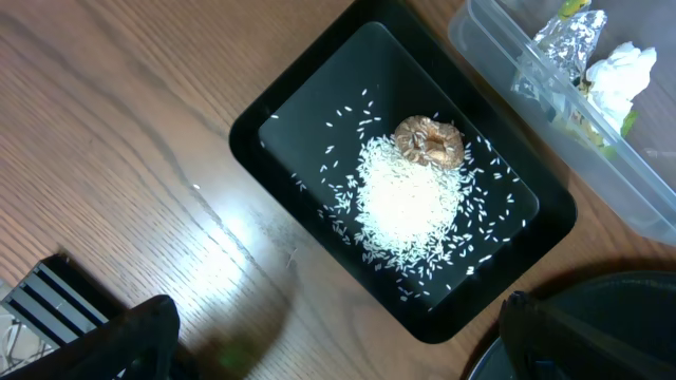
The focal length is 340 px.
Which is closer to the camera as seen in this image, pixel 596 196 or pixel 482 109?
pixel 482 109

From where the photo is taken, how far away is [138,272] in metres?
0.340

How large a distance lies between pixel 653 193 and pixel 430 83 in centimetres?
18.9

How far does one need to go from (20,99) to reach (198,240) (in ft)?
0.685

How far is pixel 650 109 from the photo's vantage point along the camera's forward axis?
32.6 centimetres

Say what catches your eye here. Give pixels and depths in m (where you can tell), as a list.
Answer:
- shallow black tray [254, 137]: 0.320 m
- clear tub [496, 53]
- foil wad [566, 38]: 0.294 m
- rice grains [407, 201]: 0.328 m

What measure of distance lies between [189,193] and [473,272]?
290mm

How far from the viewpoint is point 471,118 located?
320mm

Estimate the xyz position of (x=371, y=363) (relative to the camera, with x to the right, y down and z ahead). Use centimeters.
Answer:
(3.2, 18.0, 35.6)

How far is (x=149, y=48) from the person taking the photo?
0.314 metres

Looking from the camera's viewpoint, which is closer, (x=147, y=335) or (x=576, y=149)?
(x=147, y=335)

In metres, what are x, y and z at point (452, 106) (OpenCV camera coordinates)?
(0.105, -0.079, 0.320)

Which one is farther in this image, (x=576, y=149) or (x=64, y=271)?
(x=64, y=271)

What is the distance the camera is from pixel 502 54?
25.8cm

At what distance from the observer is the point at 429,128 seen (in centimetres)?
30.8

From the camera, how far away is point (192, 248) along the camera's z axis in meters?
0.338

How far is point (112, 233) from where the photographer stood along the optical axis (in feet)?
1.099

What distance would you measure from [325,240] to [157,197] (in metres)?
0.168
